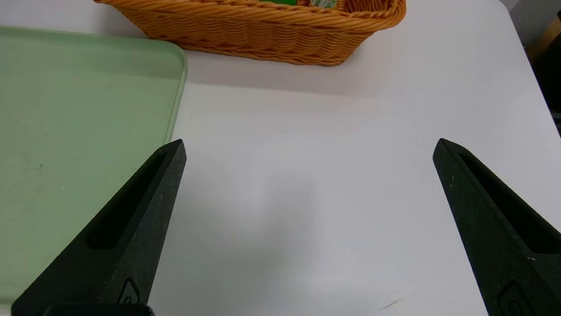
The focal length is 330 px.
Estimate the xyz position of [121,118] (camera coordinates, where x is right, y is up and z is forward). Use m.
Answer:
(-0.154, 0.038, 0.315)

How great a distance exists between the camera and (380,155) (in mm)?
319

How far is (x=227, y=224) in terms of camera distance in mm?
274

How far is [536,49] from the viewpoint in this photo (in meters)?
1.449

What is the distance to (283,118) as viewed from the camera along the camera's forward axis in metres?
0.331

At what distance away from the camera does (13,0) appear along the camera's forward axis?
385 mm

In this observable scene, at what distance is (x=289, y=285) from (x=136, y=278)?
0.195 m

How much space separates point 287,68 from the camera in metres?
0.365

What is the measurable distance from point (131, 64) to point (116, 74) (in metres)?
0.019

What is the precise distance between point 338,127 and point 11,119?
31.4 cm

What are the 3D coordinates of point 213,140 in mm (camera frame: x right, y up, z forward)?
(-64, 17, 313)

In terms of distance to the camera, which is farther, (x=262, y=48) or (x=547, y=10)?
(x=547, y=10)

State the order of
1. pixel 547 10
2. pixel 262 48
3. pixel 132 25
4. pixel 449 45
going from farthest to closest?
pixel 547 10 > pixel 449 45 > pixel 132 25 > pixel 262 48

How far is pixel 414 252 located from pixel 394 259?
0.020 meters

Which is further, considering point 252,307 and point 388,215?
point 388,215

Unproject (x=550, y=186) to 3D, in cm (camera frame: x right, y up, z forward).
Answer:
(26.4, -2.8, 31.5)

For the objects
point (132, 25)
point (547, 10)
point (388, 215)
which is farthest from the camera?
point (547, 10)

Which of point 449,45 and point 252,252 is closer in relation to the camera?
point 252,252

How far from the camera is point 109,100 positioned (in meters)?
0.323

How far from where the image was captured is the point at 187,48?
14.20 inches

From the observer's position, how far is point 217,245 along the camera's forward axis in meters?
0.265

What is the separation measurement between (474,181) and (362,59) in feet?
1.030

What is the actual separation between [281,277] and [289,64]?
228 mm
